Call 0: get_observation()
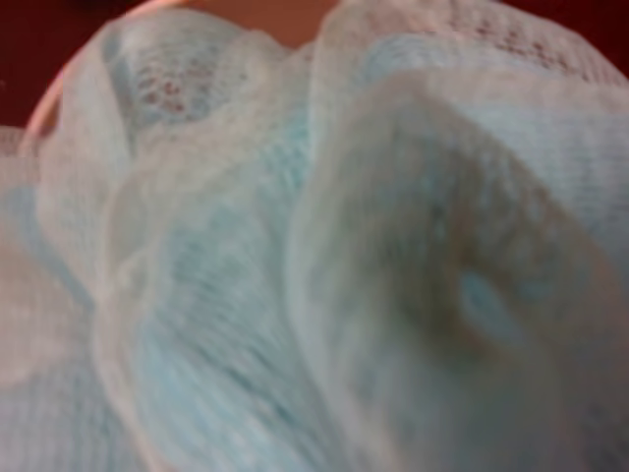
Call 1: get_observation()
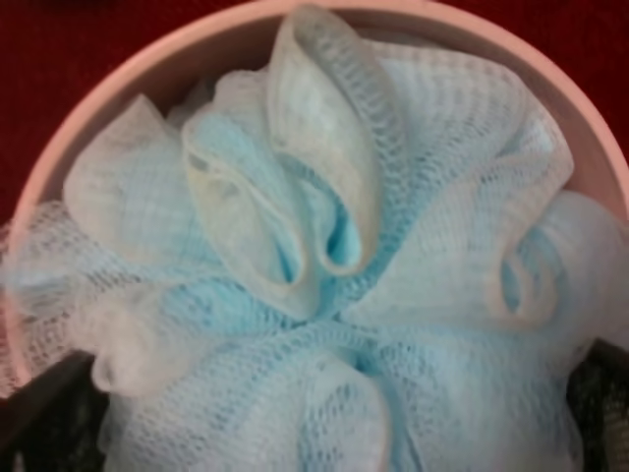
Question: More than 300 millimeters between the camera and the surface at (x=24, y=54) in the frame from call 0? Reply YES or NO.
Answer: NO

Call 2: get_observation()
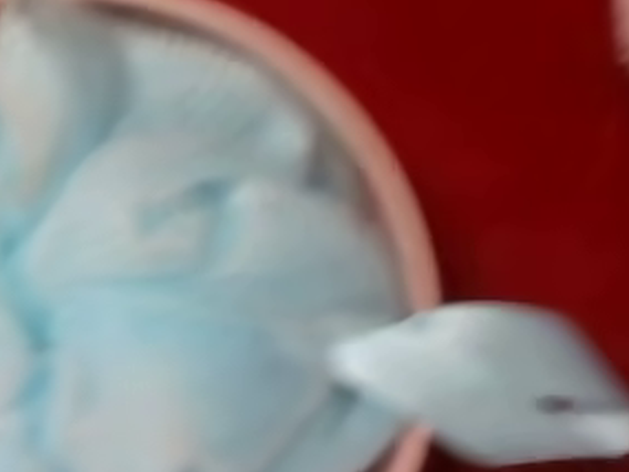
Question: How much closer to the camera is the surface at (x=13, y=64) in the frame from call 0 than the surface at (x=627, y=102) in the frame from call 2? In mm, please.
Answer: 117 millimeters

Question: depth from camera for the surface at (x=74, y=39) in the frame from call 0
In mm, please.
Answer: about 214 millimeters

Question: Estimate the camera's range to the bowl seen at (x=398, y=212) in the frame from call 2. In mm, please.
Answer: about 278 millimeters

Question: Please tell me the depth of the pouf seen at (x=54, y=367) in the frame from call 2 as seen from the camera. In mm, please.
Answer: about 239 millimeters

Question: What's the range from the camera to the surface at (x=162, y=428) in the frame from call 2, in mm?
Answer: about 238 millimeters

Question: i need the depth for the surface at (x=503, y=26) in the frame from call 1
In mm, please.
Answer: about 194 millimeters

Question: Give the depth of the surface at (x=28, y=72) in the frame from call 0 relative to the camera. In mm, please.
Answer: about 220 millimeters

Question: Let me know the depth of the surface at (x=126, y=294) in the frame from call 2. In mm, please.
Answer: about 242 millimeters

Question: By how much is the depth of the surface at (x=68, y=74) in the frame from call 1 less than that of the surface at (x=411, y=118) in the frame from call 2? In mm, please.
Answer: 127 millimeters

